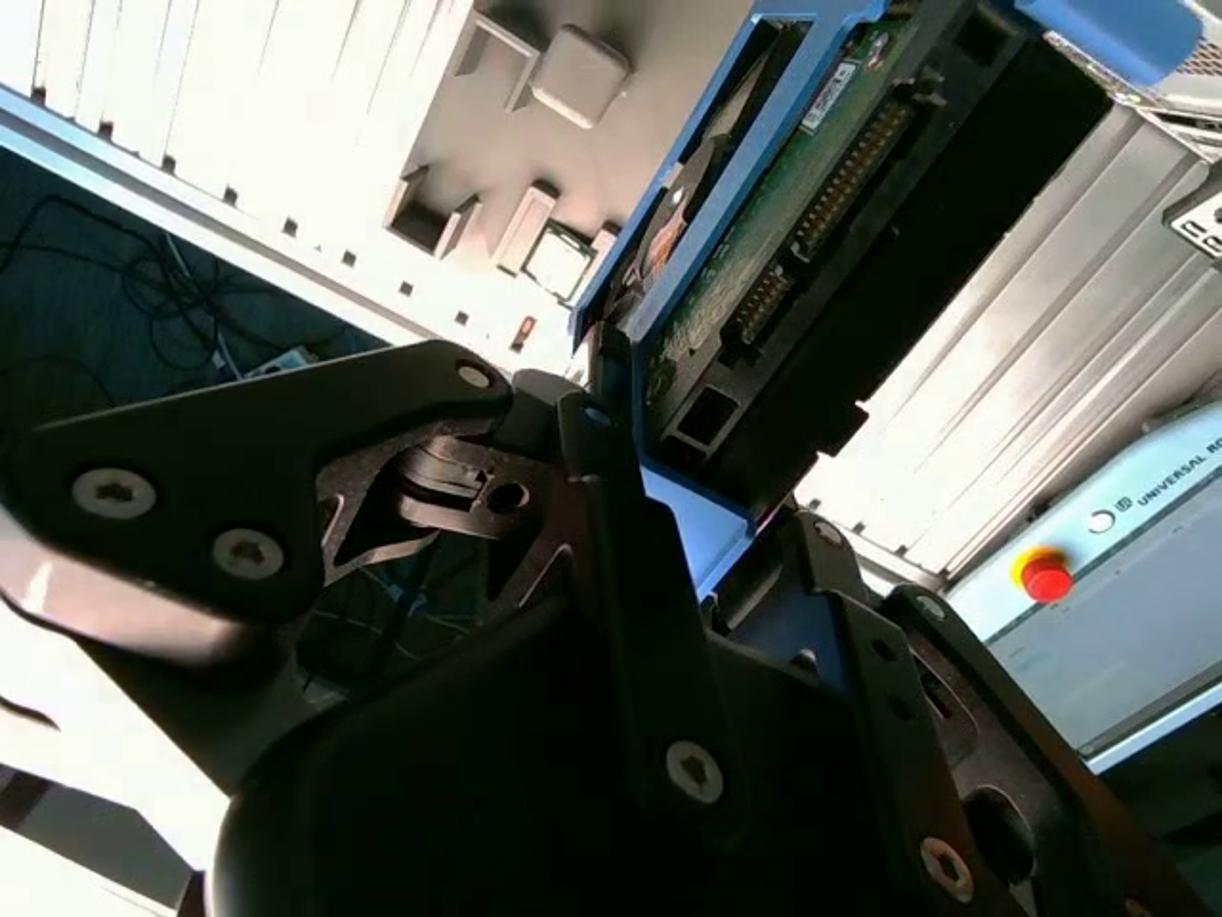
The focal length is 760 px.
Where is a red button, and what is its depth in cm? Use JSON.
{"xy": [1045, 577], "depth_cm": 49.7}
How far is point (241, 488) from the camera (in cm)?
7.4
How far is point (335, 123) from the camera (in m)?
0.441
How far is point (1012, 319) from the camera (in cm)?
47.2
